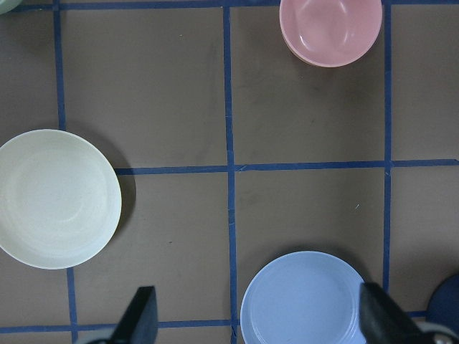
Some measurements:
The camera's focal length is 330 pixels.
- The blue plate at [304, 298]: offset from the fingertips, in the hand frame? Answer in a sentence.
- Move 101mm to the right, 171mm down and 342mm forward.
